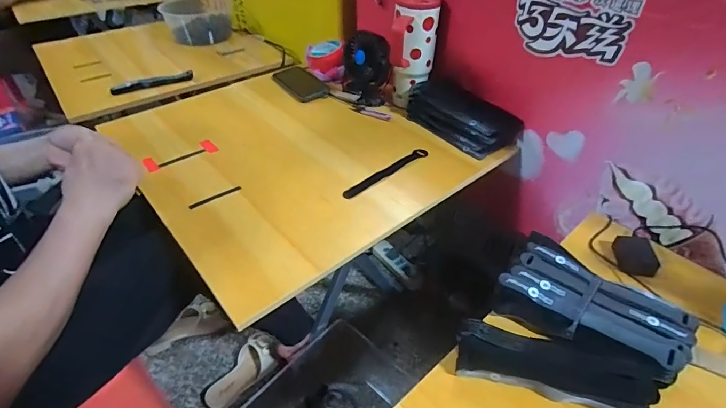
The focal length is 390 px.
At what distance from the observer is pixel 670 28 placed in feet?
1.862

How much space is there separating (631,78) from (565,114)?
12.0 cm

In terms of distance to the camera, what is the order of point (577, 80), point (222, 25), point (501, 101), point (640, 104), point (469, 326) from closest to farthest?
point (469, 326) < point (640, 104) < point (577, 80) < point (501, 101) < point (222, 25)

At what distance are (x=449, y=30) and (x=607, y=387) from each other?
716 millimetres

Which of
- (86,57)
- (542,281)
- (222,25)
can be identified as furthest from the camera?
(222,25)

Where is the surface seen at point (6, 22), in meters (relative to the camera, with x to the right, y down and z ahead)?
(-1.869, -0.952, 2.064)

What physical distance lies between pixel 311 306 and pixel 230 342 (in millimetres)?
234

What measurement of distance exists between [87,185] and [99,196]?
0.018 meters

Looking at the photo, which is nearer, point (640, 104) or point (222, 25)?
point (640, 104)

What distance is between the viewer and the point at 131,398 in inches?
27.11

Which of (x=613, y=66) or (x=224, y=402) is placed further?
(x=224, y=402)

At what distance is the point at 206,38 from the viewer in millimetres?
1506

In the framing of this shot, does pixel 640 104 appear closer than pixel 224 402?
Yes

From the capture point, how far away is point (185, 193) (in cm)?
63.6

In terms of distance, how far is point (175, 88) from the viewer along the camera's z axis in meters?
1.123

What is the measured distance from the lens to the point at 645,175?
0.651 meters

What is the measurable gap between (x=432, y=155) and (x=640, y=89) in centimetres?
34.2

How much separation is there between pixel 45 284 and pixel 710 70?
88.1cm

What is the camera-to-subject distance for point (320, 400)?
3.004 ft

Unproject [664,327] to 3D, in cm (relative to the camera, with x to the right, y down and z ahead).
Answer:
(35.4, 14.4, 46.2)

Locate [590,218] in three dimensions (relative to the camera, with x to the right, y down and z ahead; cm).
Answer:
(39.2, 2.5, 67.8)

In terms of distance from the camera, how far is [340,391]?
92.9 centimetres

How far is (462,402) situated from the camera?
435mm
